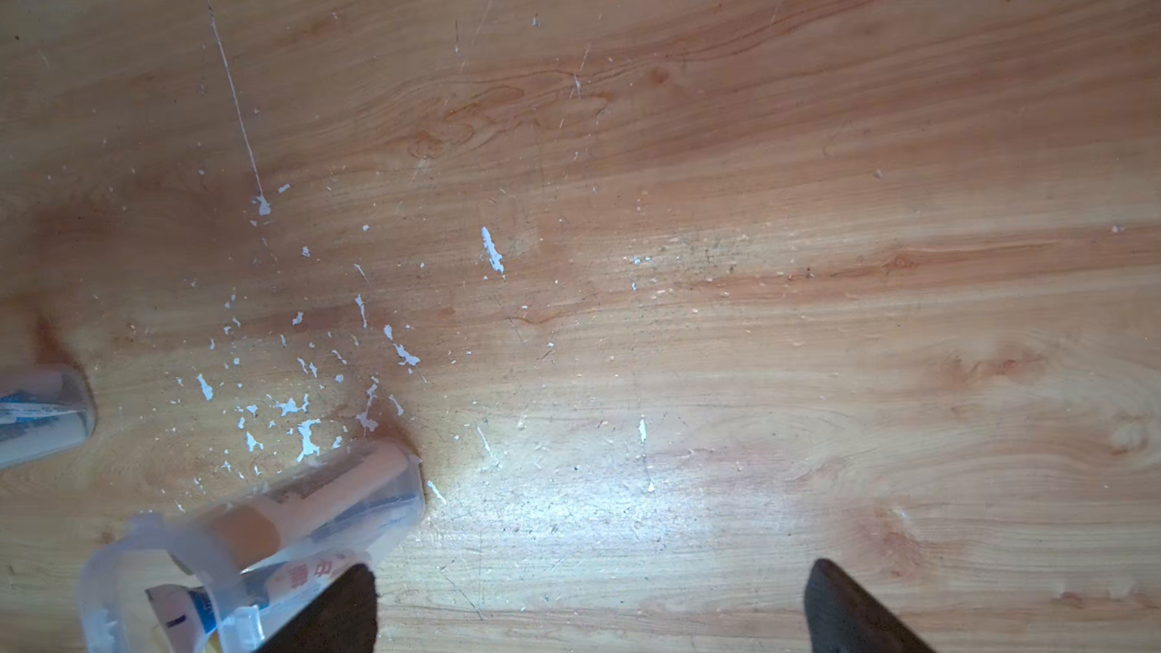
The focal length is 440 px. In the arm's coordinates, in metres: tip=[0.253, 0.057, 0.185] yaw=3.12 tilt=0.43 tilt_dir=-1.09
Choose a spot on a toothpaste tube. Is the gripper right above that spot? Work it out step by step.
Toothpaste tube: at (181, 619)
Going straight down, the gripper lands at: (658, 400)
Error right in the image ~ -0.167 m
Error up in the image ~ -0.059 m
Image right, in the arm's axes = (cos(yaw), sin(yaw)) = (cos(3.12), sin(3.12)) = (-1.000, 0.022)
Image up, in the arm's axes = (-sin(yaw), cos(yaw)) = (-0.022, -1.000)
Move = error right * image right + error up * image up = -0.167 * (-1.000, 0.022) + (-0.059) * (-0.022, -1.000) = (0.168, 0.055) m
Target = tip + move = (0.253, 0.057) + (0.168, 0.055) = (0.421, 0.112) m
Distance to move = sqrt(0.168**2 + 0.055**2) = 0.177 m
Lined up (within 0.02 m)? 0.177 >= 0.02, so no
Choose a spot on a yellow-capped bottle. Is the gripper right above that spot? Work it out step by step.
Yellow-capped bottle: at (249, 533)
Going straight down, the gripper lands at: (658, 400)
Error right in the image ~ -0.169 m
Error up in the image ~ -0.042 m
Image right, in the arm's axes = (cos(yaw), sin(yaw)) = (cos(3.12), sin(3.12)) = (-1.000, 0.022)
Image up, in the arm's axes = (-sin(yaw), cos(yaw)) = (-0.022, -1.000)
Move = error right * image right + error up * image up = -0.169 * (-1.000, 0.022) + (-0.042) * (-0.022, -1.000) = (0.170, 0.038) m
Target = tip + move = (0.253, 0.057) + (0.170, 0.038) = (0.423, 0.095) m
Distance to move = sqrt(0.170**2 + 0.038**2) = 0.174 m
Lined up (within 0.02 m)? 0.174 >= 0.02, so no
